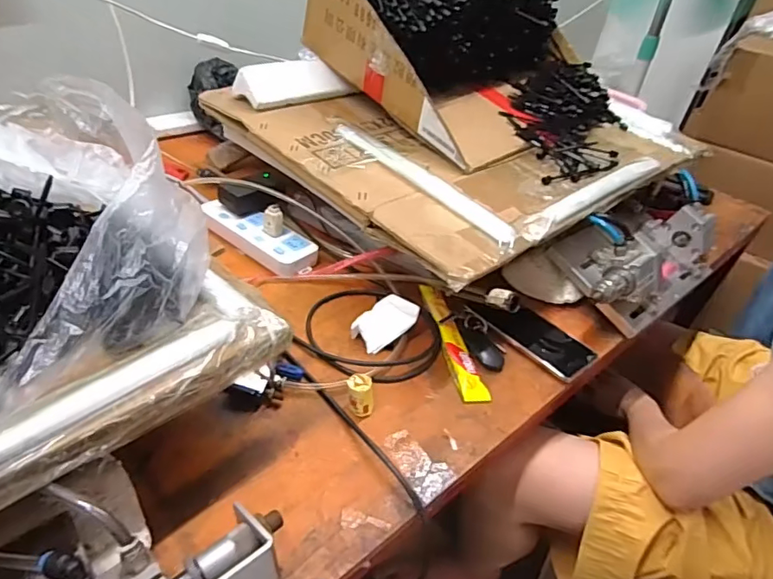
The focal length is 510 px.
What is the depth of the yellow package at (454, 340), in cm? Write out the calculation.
Endpoints: (421, 285), (479, 403)
Real span ≈ 16.7 cm
Span in pixels = √((479 - 421)² + (403 - 285)²) = 131 px
Depth = focal length × real span / span in pixels = 510 × 16.7 / 131 = 65.0 cm
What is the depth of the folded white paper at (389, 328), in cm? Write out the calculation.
Endpoints: (365, 348), (419, 306)
Real span ≈ 8.6 cm
Span in pixels = √((419 - 365)² + (348 - 306)²) = 68 px
Depth = focal length × real span / span in pixels = 510 × 8.6 / 68 = 64.5 cm
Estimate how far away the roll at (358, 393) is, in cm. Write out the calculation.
Endpoints: (357, 373), (364, 418)
Real span ≈ 4.7 cm
Span in pixels = √((364 - 357)² + (418 - 373)²) = 46 px
Depth = focal length × real span / span in pixels = 510 × 4.7 / 46 = 52.1 cm
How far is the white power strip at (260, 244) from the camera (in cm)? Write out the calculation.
Endpoints: (201, 205), (310, 269)
Real span ≈ 19.1 cm
Span in pixels = √((310 - 201)² + (269 - 205)²) = 126 px
Depth = focal length × real span / span in pixels = 510 × 19.1 / 126 = 77.3 cm
